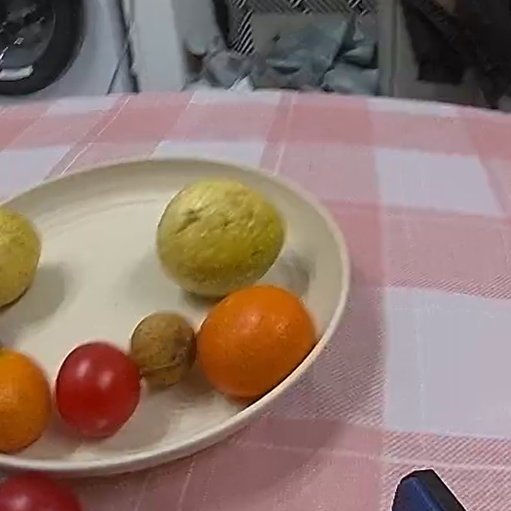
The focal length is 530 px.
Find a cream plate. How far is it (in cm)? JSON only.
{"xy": [98, 281], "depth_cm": 25.0}
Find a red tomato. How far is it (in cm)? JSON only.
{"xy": [98, 378], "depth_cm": 16.8}
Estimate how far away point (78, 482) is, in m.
0.17
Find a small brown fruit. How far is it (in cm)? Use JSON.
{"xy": [164, 339], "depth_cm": 18.3}
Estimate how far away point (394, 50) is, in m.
0.85
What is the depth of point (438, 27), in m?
0.71
